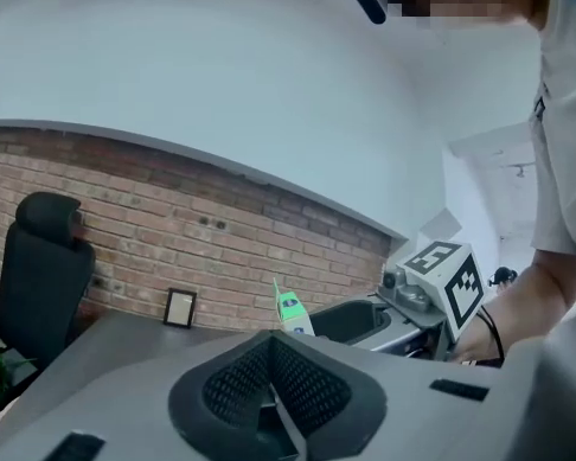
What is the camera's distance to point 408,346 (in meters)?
0.132

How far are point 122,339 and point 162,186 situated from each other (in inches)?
23.27

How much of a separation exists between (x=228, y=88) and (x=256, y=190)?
45.1 centimetres

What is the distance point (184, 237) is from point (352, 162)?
84.4 cm

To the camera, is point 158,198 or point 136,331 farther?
point 158,198

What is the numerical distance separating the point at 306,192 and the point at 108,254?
0.878 meters

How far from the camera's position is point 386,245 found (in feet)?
3.792

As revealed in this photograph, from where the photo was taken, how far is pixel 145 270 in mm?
577

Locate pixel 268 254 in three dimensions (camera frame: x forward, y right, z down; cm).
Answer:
(80.5, -8.8, 10.8)

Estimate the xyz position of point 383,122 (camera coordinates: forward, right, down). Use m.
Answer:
(0.981, 0.605, -0.669)

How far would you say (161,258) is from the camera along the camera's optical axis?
609 mm

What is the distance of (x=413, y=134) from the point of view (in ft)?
3.731

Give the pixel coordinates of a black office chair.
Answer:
[42,280]

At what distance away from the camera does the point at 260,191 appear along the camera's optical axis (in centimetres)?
79.1

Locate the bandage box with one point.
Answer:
(292, 314)

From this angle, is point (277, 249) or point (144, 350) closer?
point (144, 350)

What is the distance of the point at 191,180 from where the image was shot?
2.180ft

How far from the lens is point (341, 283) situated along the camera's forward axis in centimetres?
98.7

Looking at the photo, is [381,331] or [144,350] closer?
[381,331]
